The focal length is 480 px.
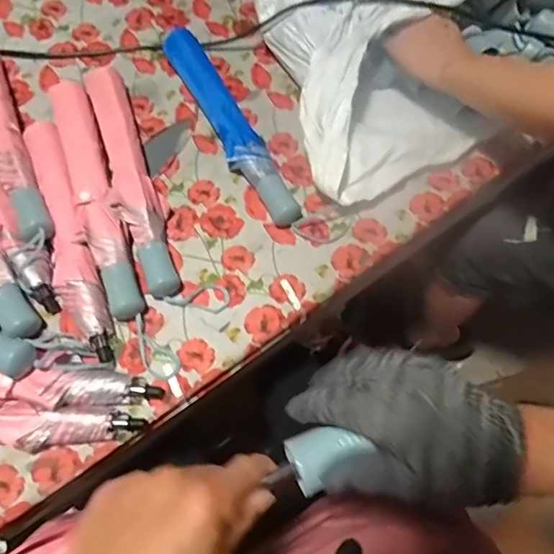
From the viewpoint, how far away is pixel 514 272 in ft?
2.470

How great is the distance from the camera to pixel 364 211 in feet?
2.068

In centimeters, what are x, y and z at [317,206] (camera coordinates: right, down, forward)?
(5.4, -9.3, 63.6)

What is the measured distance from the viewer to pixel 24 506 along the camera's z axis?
1.598 feet

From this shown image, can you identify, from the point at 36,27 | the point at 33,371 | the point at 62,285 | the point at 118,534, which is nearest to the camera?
the point at 118,534

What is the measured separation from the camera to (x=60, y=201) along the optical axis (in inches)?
23.58

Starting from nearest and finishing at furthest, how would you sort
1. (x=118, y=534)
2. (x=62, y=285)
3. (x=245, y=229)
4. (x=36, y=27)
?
(x=118, y=534)
(x=62, y=285)
(x=245, y=229)
(x=36, y=27)

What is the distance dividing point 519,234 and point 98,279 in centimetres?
59.9

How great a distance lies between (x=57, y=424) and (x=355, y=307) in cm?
92.2

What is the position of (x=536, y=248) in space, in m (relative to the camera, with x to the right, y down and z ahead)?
(0.380, -0.042, 0.705)

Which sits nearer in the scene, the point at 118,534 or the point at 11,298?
the point at 118,534

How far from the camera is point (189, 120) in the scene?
689 mm

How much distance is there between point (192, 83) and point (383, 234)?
0.351 meters

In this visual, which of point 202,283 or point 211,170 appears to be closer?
point 202,283

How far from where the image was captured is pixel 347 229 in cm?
62.3

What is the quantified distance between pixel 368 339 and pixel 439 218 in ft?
2.282

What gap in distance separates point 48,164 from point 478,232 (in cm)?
62.0

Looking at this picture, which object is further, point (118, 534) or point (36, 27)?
point (36, 27)

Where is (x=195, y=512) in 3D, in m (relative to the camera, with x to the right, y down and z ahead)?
(-0.044, 0.128, 0.262)

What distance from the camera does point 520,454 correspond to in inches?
11.59

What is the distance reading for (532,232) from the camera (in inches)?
28.23

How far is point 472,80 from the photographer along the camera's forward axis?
0.549 m

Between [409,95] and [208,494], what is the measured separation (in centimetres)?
62.9
